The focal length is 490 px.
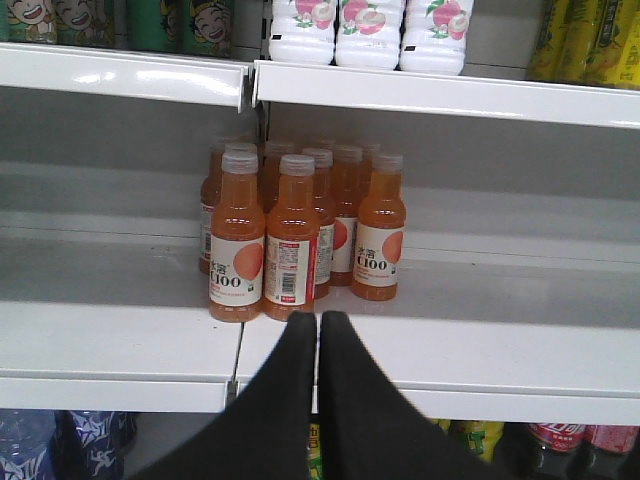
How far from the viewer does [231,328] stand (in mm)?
582

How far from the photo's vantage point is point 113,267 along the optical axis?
71.3cm

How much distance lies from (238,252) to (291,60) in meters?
0.219

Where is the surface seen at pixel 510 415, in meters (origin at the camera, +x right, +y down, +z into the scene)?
(0.198, 0.197, 0.515)

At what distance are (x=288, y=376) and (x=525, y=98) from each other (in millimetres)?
388

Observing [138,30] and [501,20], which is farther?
[501,20]

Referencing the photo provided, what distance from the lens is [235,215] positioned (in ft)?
1.846

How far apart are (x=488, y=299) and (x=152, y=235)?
527mm

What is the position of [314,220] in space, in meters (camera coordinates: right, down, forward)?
(-0.005, -0.004, 0.583)

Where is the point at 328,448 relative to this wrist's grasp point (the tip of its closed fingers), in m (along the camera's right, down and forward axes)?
(0.002, 0.010, -0.031)

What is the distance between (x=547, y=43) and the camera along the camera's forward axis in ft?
2.264

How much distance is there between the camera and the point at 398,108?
1.320 ft

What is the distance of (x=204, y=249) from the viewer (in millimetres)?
706

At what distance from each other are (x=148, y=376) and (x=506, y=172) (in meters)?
0.617

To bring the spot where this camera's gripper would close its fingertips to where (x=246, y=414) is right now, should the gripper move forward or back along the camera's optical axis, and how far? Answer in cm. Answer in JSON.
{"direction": "back", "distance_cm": 4.6}

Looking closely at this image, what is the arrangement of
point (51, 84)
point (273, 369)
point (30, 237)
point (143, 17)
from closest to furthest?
point (273, 369) < point (51, 84) < point (143, 17) < point (30, 237)

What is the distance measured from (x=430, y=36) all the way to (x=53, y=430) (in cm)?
62.5

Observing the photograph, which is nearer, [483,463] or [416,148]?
[483,463]

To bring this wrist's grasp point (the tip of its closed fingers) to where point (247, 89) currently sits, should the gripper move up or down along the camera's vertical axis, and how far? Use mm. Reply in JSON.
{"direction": "up", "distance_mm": 141}

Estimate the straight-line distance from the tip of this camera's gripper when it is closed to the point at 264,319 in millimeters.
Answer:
499

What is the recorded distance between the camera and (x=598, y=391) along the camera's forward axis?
527 millimetres

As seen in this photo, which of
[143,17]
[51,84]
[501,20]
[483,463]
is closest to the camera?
[483,463]

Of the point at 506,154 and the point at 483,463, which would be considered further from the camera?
the point at 506,154

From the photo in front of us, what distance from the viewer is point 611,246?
0.857 meters

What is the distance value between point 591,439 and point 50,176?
894mm

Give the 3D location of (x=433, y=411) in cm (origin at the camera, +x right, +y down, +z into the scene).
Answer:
(11.7, 19.1, 50.9)

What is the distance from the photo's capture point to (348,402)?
0.256 ft
